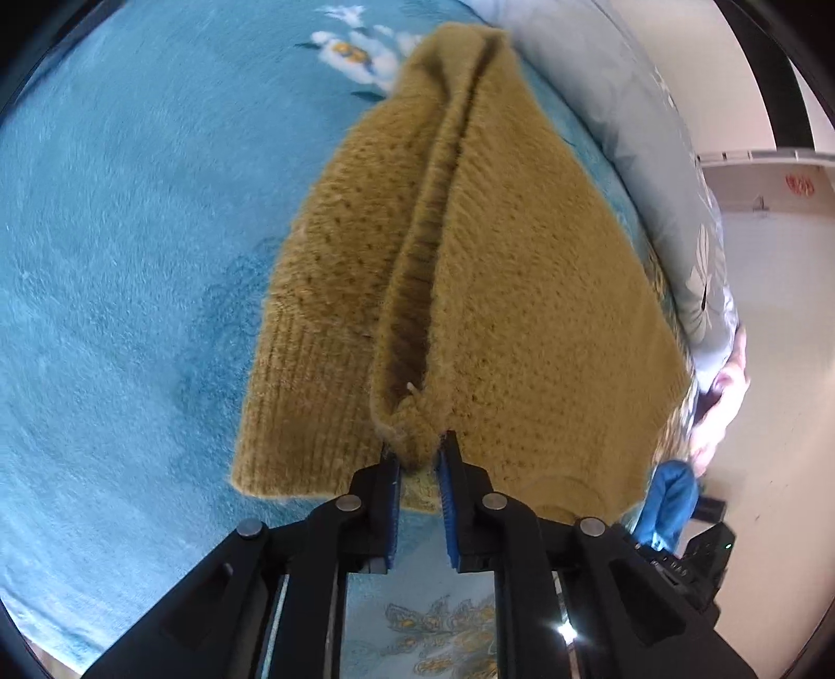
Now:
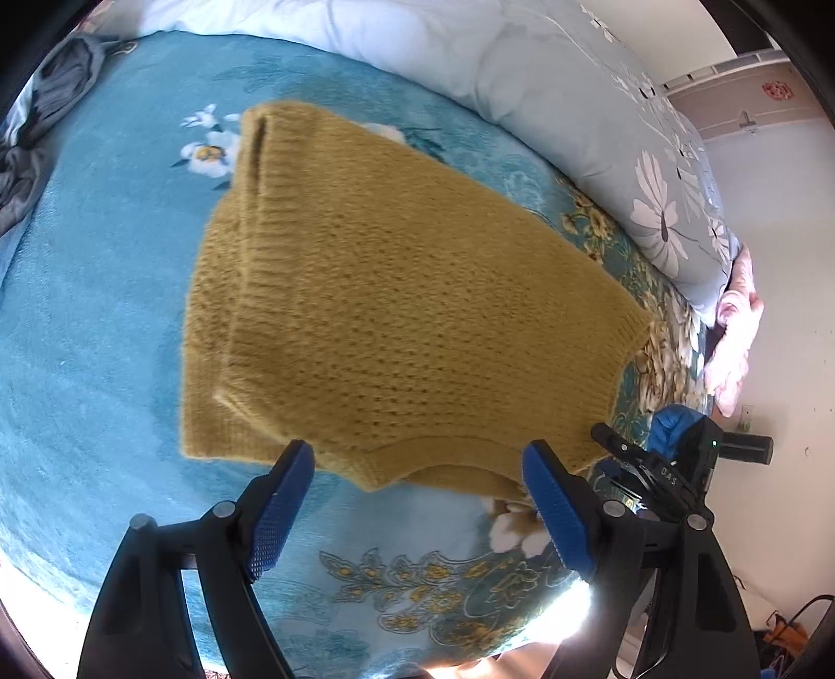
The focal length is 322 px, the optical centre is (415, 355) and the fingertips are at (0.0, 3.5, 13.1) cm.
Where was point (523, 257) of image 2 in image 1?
[631, 302]
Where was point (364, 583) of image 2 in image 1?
[422, 632]
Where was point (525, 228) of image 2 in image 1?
[636, 274]
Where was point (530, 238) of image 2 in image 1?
[637, 285]
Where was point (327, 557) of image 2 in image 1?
[395, 609]
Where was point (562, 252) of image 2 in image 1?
[652, 304]
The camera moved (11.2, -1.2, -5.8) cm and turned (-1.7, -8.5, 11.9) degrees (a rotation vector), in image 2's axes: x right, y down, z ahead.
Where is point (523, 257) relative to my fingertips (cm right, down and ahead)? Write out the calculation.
Same point in image 1: (631, 302)
Lens distortion: too large to triangulate
Estimated depth ≈ 24.3 cm
Right of the camera ≈ 8.9 cm
Down from the camera ≈ -8.0 cm
From the fingertips = (right, down, depth) - fingertips = (8.9, -8.0, 24.3) - (0.0, 3.5, 13.1) = (8.9, -11.5, 11.2) cm
Between the fingers? no
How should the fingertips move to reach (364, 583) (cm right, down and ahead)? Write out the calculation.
Same point in image 1: (422, 632)
Lens distortion: too large to triangulate
Estimated depth ≈ 22.3 cm
Right of the camera ≈ -4.4 cm
Down from the camera ≈ 19.5 cm
From the fingertips = (right, down, depth) - fingertips = (-4.4, 19.5, 22.3) - (0.0, 3.5, 13.1) = (-4.4, 16.0, 9.2) cm
Between the fingers? no
